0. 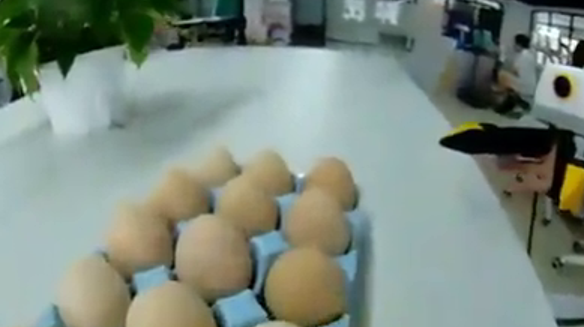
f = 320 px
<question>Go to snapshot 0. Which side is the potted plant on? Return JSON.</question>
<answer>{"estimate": "left"}</answer>
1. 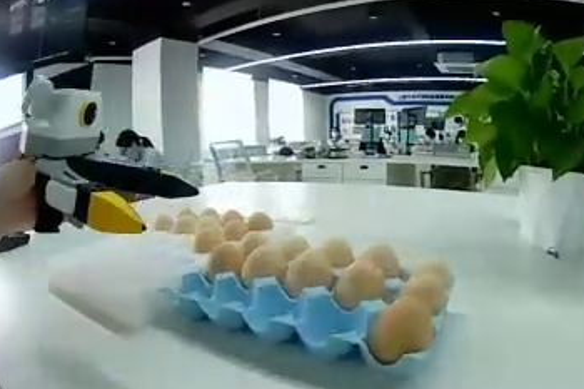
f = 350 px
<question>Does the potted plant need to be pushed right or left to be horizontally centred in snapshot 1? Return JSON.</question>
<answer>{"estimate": "left"}</answer>
